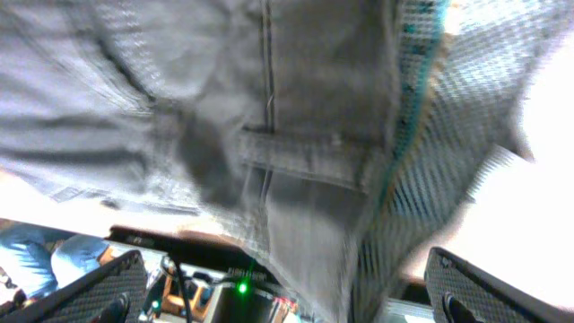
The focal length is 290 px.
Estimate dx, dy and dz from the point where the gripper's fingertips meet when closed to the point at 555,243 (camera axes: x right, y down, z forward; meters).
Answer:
(0.169, 0.017, 0.085)

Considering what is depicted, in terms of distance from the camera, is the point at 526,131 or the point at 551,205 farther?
the point at 551,205

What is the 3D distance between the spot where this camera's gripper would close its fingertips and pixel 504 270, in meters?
0.21

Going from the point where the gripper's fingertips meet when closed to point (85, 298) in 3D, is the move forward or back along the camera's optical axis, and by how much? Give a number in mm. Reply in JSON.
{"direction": "back", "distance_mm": 27}

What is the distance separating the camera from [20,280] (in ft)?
3.22

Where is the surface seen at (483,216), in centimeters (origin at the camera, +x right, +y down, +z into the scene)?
(12.0, 3.3, 17.6)

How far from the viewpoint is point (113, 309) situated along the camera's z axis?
0.266 ft

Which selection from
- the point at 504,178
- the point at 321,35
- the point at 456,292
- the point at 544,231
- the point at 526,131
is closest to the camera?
the point at 456,292

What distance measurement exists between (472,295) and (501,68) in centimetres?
7.0

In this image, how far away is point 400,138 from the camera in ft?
0.35

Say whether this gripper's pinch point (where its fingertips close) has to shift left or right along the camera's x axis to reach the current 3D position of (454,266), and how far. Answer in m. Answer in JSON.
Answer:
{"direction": "right", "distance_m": 0.047}

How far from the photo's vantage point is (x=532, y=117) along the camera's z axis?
0.11m

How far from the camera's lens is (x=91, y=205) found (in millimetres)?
336

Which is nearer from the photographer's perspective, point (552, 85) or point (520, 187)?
point (552, 85)

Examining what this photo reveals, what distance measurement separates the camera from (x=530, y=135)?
0.12m

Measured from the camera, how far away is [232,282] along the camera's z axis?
32.4 centimetres

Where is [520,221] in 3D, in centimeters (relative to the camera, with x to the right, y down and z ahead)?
(13.8, 3.5, 17.1)

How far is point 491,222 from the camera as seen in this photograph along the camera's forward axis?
179 mm

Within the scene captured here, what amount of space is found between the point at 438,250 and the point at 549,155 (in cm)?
8.4

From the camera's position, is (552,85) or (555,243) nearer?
(552,85)

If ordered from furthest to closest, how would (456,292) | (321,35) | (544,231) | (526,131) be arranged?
1. (544,231)
2. (526,131)
3. (321,35)
4. (456,292)

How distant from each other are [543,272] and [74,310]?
0.28 meters

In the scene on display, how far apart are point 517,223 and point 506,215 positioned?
0.47 inches

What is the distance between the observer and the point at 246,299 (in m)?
0.32

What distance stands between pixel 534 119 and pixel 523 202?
65 millimetres

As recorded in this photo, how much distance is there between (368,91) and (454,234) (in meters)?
0.15

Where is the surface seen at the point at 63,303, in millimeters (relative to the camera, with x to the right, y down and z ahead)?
(-49, 31, 62)
